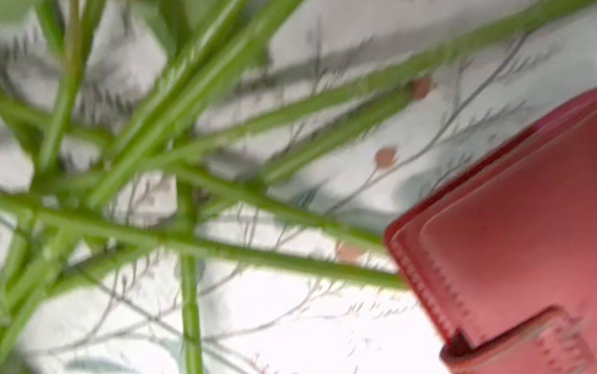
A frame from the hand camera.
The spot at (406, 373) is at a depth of 18 centimeters.
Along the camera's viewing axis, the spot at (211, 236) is 19 centimeters out.
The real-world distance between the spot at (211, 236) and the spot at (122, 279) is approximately 4 centimeters.
